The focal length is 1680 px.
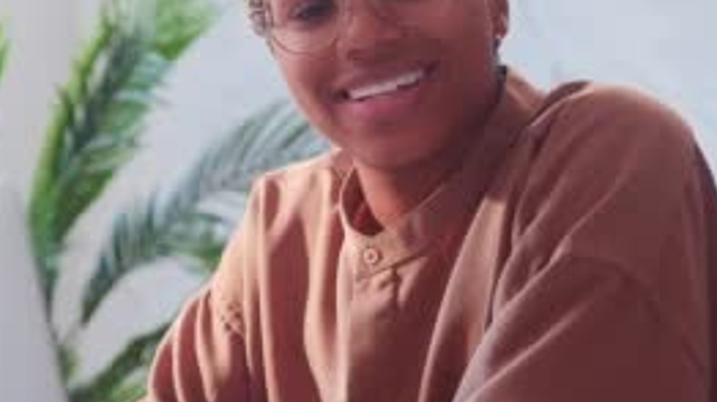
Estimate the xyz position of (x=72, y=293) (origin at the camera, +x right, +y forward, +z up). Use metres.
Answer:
(-0.60, 3.53, -0.20)

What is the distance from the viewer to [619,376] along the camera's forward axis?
117 centimetres

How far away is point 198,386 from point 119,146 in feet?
4.54

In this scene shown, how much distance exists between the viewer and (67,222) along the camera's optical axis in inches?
113

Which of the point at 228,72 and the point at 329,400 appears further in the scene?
the point at 228,72

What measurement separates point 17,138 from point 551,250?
2.38 meters

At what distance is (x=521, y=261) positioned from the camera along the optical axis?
4.16 ft

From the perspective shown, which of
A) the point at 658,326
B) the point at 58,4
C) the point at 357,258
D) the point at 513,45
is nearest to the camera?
the point at 658,326

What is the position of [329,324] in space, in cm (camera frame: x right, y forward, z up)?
(-3, 147, -11)

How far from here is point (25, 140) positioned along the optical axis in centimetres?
350

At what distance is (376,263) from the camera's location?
1417 mm

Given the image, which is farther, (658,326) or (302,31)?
(302,31)

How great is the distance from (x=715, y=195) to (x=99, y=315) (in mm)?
2309

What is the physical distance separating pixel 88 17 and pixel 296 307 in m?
2.20

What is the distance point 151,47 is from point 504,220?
160cm

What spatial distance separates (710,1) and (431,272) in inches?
50.6

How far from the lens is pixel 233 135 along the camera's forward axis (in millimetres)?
2858

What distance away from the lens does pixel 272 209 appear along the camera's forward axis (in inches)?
62.4

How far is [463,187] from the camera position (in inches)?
55.4

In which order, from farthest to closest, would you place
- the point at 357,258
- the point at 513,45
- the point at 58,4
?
the point at 58,4 > the point at 513,45 > the point at 357,258

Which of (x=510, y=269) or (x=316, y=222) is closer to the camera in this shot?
(x=510, y=269)

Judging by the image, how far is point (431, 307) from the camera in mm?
1398

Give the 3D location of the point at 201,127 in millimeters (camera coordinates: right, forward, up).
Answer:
(-312, 3332, 146)
